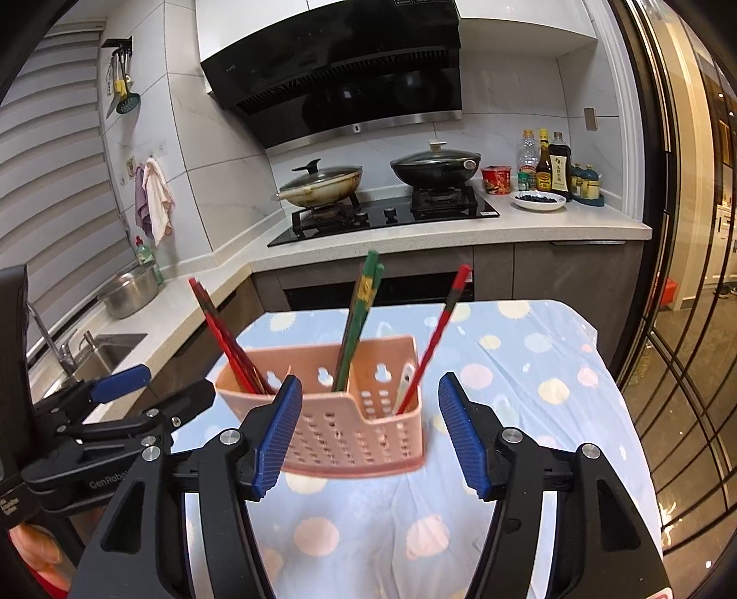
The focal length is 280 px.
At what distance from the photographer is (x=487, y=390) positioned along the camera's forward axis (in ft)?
1.13

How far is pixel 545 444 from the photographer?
0.26m

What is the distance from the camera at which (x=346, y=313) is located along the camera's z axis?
54.0 cm

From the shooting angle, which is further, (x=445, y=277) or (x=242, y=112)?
(x=242, y=112)

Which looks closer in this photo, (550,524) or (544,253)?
(550,524)

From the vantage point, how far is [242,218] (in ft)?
3.33

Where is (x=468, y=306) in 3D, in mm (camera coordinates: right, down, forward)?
(177, -6, 497)

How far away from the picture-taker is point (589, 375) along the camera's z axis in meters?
0.31

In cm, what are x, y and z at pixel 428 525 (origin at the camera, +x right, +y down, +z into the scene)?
(5.6, 21.0, 21.5)

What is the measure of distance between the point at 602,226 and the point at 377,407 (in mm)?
803

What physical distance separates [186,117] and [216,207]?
0.36 meters

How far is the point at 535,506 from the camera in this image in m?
0.05

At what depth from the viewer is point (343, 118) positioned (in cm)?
98.4

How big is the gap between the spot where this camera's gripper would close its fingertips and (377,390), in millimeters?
162

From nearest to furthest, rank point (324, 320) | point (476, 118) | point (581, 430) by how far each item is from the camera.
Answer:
point (581, 430) → point (324, 320) → point (476, 118)

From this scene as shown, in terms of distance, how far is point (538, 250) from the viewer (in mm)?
683

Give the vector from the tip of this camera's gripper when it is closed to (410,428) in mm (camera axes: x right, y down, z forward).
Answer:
(34, 68, 107)

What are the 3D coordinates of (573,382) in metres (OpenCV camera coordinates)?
(0.279, 0.100, 0.312)

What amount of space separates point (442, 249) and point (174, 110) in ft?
3.19

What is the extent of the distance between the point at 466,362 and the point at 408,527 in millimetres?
246

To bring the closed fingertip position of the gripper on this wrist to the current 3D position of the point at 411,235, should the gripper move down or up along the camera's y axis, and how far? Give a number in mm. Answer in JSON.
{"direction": "up", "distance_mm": 230}

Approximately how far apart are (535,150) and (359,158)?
774 millimetres

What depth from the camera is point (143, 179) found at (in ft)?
2.20

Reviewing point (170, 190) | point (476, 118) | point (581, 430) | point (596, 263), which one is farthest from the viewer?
point (476, 118)

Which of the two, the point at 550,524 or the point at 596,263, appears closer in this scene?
the point at 550,524

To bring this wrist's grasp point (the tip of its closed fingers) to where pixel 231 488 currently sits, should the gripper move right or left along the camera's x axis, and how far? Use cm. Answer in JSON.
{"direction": "left", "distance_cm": 3.7}

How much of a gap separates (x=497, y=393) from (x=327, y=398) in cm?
24.3
